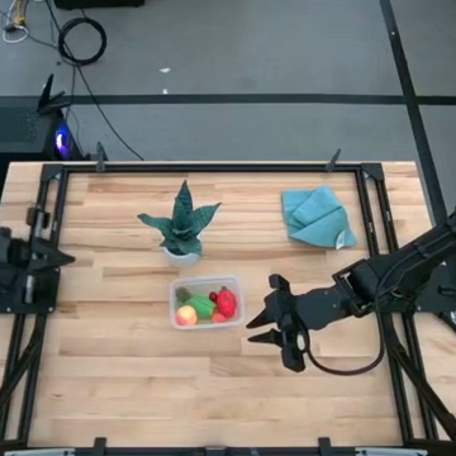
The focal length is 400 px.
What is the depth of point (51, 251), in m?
0.74
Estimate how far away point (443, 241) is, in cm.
65.1
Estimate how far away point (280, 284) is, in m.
0.77
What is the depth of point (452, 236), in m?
0.65
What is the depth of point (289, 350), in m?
0.69
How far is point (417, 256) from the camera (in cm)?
65.7
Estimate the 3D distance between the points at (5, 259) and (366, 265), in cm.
60.6
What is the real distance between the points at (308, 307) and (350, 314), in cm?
10.1
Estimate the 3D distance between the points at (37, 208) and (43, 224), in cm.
5.8
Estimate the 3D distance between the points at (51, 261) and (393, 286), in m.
0.59
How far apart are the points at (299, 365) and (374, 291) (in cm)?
17.5
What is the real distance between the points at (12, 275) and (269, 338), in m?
0.58
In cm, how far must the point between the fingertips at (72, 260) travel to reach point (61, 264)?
2.1
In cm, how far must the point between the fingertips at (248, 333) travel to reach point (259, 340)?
3.6
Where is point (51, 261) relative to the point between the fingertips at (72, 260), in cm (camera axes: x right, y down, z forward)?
-3.7, 0.2, -0.6
